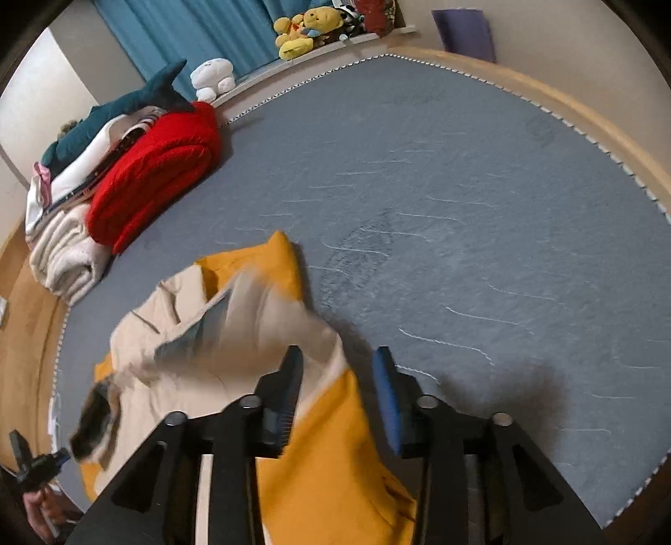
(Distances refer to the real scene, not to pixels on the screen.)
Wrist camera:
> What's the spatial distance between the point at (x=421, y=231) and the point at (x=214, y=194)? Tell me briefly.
That's roughly 52.2 centimetres.
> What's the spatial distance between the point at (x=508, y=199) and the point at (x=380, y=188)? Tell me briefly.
That's roughly 18.5 centimetres.
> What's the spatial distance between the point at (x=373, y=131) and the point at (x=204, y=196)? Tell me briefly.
That's roughly 45.2 centimetres.
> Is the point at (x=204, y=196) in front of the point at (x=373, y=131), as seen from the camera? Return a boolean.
False
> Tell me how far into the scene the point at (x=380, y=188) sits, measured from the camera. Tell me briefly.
The point at (x=380, y=188) sits about 35.9 centimetres away.
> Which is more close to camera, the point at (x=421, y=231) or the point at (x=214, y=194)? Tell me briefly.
Should be the point at (x=421, y=231).
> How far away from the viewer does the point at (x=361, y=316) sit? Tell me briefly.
Its depth is about 26.8 centimetres.
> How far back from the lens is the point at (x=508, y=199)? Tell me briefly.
Looks like 26.9 centimetres.
